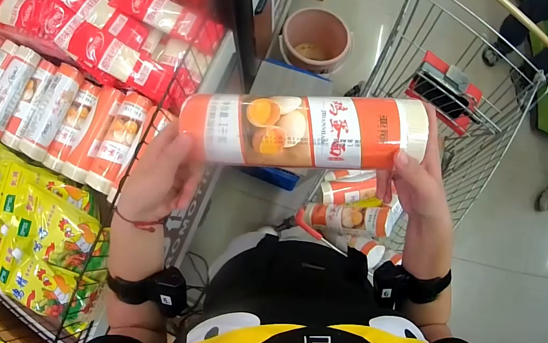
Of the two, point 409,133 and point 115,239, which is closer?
point 409,133

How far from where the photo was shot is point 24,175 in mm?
568

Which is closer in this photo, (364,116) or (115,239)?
(364,116)

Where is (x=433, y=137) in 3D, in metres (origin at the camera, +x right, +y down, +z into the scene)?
(0.173, -0.029, 0.321)

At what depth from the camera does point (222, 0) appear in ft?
2.536

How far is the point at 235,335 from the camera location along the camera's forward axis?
0.836ft

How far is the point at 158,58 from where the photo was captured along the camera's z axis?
2.389 ft

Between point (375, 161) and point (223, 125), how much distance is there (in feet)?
0.483

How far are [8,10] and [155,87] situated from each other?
43.5 centimetres

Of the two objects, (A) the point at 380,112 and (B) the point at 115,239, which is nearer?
(A) the point at 380,112

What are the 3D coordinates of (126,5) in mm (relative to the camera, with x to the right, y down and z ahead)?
(-340, -385, 636)

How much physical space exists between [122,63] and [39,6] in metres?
0.261

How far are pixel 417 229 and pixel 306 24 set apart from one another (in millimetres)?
1342

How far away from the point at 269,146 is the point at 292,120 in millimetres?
32

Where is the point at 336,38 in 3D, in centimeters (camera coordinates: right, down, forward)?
(33.7, -65.9, 154.9)

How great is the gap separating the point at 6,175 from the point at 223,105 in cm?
60.5

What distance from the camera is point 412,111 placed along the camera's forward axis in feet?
0.949

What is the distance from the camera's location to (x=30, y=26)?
1.756ft

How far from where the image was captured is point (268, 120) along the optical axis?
0.296 metres

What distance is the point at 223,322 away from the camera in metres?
0.269

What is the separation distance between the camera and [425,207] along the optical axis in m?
0.321
